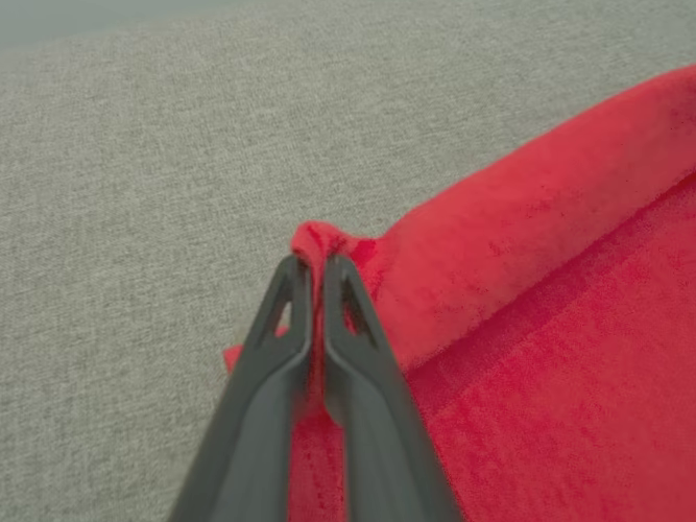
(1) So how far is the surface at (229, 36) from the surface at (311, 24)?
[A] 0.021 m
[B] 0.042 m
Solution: [B]
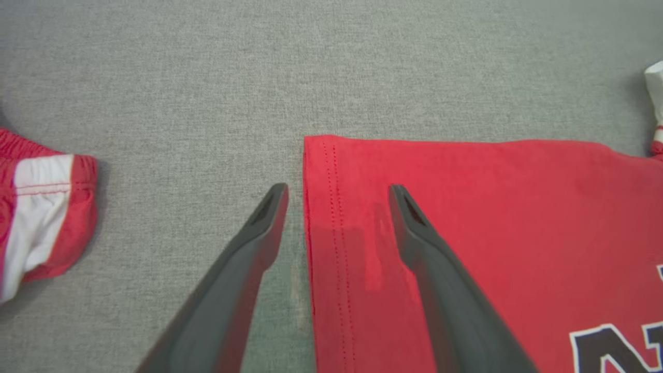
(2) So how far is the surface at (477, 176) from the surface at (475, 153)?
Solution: 0.016 m
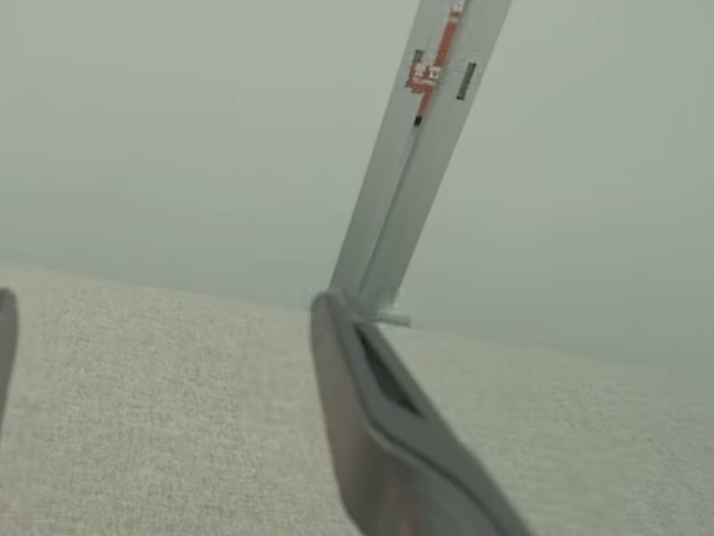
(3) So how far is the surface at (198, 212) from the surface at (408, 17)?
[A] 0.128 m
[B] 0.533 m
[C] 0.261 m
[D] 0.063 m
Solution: [C]
